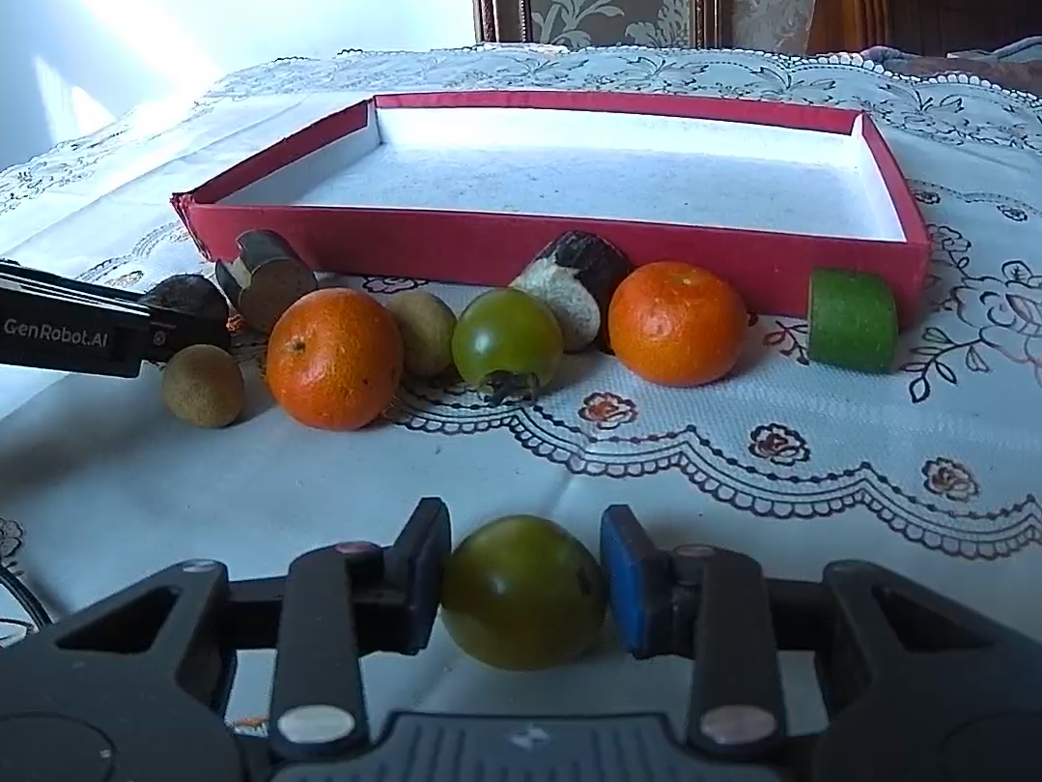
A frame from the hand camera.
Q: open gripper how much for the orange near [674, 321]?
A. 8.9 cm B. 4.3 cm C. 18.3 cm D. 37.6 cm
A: B
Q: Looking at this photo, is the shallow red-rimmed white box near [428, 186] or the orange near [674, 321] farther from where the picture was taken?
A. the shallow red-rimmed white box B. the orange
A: A
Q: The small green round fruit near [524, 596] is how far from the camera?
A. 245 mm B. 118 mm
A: B
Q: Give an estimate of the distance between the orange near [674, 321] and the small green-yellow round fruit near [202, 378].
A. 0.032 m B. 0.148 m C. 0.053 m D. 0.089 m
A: B
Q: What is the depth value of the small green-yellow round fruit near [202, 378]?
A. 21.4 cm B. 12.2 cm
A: A
